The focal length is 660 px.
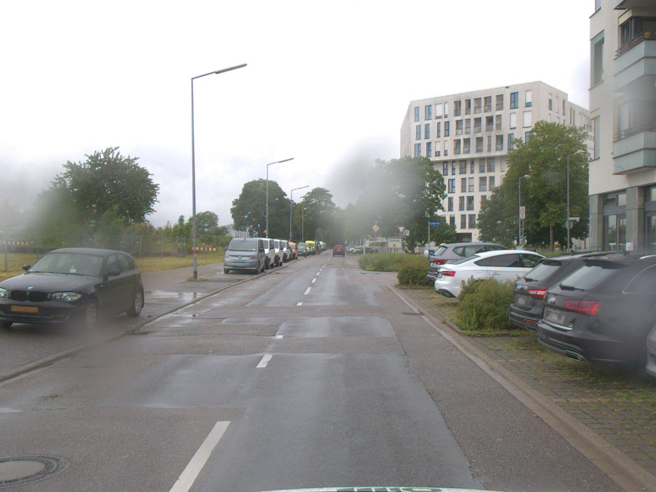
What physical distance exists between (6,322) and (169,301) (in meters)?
6.33

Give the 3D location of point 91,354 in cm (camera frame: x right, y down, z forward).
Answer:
(-342, 150, 974)

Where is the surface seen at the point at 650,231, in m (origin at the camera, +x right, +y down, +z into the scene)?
(10.90, -0.45, 22.01)

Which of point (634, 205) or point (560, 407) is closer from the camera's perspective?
point (560, 407)

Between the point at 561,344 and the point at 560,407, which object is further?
the point at 561,344

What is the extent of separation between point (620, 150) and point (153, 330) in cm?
1732

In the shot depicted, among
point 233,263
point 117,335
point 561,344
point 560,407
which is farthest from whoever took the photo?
point 233,263

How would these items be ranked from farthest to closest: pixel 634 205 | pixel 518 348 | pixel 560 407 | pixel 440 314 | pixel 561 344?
pixel 634 205 → pixel 440 314 → pixel 518 348 → pixel 561 344 → pixel 560 407

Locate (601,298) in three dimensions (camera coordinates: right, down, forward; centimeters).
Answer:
(305, 56, 728)

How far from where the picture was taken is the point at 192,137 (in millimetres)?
28471

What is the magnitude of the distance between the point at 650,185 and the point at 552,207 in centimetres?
5580

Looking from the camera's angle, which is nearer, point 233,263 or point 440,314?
point 440,314

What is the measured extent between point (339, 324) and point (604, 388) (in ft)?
20.9

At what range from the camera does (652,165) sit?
68.1ft

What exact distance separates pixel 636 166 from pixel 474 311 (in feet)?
40.3

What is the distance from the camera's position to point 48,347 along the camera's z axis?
1017cm

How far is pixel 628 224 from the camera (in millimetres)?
22970

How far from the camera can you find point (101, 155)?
260ft

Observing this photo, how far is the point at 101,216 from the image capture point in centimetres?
7915

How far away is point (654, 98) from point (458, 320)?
48.0 ft

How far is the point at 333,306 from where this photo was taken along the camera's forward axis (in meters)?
16.2

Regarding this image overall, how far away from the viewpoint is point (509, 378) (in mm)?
7816

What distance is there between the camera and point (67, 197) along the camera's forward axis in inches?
3178
